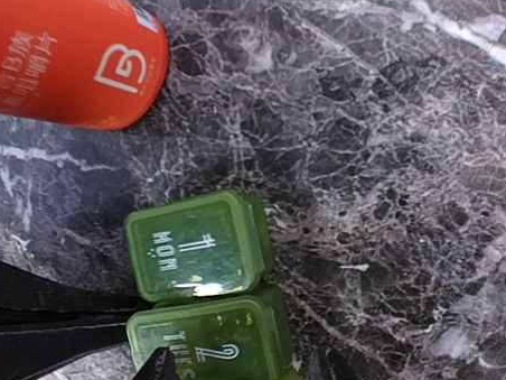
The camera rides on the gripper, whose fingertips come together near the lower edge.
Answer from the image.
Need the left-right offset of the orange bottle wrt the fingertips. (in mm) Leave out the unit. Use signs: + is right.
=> -59
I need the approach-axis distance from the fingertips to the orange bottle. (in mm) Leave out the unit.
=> 23
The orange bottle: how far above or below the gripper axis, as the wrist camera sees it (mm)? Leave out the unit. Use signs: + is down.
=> -84
